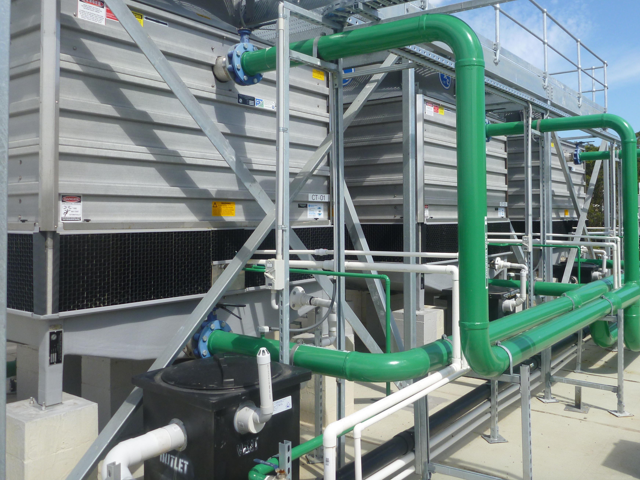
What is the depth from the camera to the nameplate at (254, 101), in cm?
456.8
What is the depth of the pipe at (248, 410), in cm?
269.0
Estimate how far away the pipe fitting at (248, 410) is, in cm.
269.0
